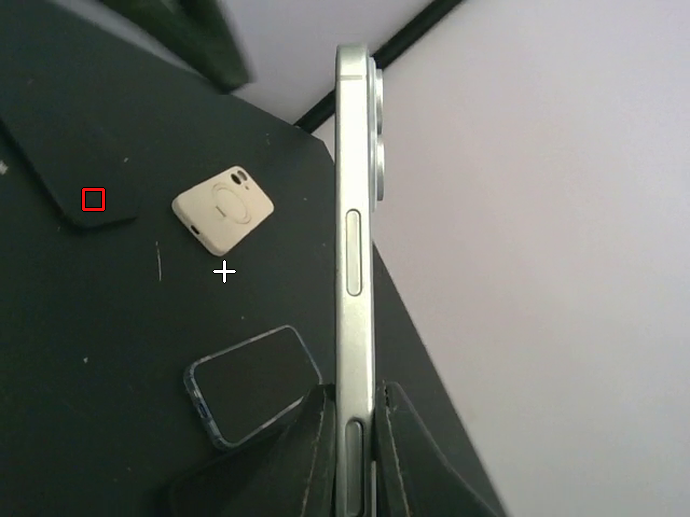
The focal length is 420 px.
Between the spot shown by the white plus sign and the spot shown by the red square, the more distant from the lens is the spot shown by the white plus sign.
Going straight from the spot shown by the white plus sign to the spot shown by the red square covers 139 millimetres.
